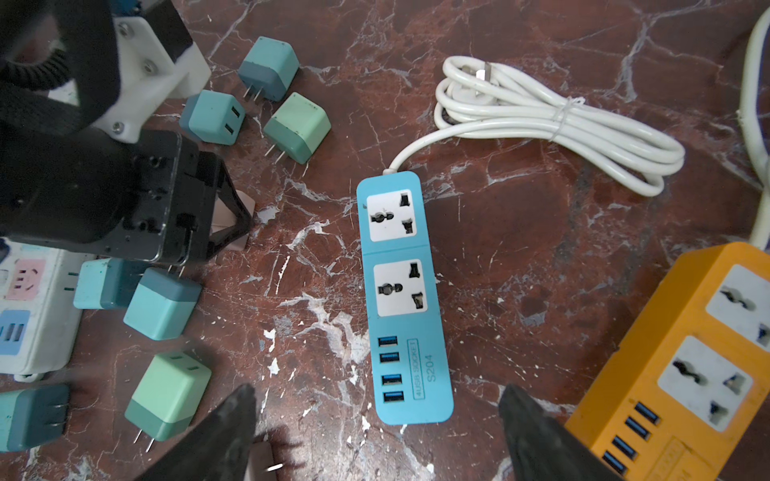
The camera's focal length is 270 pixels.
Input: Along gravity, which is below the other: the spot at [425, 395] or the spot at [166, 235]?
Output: It's the spot at [425, 395].
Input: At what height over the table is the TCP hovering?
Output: The drop is 11.7 cm.
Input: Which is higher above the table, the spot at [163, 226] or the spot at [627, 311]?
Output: The spot at [163, 226] is higher.
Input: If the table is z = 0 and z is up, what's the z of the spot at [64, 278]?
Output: It's 2.3 cm up.
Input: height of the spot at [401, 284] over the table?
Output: It's 3.1 cm up.
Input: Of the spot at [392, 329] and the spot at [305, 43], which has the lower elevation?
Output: It's the spot at [305, 43].
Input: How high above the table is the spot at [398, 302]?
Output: Its height is 3.1 cm.
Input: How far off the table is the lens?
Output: The camera is at 22.0 cm.
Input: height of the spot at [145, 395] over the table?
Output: Its height is 2.6 cm.
